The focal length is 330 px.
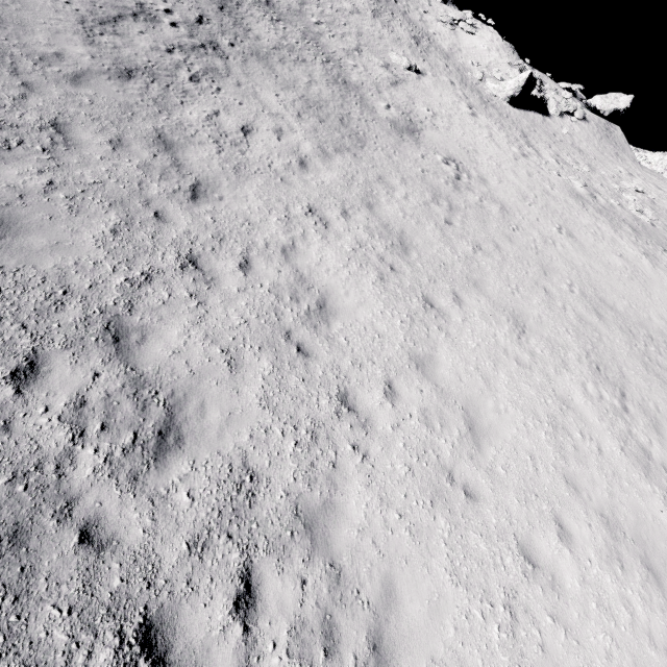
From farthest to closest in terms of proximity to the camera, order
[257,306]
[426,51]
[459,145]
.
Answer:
[426,51] > [459,145] > [257,306]

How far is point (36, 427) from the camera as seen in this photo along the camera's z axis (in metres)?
4.22

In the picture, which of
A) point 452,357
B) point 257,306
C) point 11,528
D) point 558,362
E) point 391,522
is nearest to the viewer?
point 11,528

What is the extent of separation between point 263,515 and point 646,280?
1823 centimetres

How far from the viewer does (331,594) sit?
4613 mm

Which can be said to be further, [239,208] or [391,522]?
[239,208]

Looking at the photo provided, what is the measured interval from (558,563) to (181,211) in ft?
33.5

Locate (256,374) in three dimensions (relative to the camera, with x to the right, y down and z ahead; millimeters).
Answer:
(-1376, 740, 5992)

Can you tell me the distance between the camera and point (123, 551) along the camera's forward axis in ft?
12.9

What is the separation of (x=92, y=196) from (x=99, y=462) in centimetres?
512

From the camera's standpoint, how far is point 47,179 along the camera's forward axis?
621 cm

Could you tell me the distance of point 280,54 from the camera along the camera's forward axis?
15641 millimetres

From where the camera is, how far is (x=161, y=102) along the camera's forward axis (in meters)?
9.26

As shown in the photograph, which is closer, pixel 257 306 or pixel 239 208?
pixel 257 306

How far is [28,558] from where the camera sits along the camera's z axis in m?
3.56

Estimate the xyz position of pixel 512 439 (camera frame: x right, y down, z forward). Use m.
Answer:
(3.94, 2.33, 7.36)

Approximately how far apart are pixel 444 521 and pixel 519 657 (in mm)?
1961

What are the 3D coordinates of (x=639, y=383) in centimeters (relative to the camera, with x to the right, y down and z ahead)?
(911, 147, 993)

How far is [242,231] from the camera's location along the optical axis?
7887 mm

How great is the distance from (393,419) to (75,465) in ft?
16.6

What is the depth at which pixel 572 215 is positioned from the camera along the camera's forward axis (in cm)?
1661

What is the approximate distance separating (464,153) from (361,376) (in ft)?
50.8

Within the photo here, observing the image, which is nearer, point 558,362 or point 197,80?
point 558,362
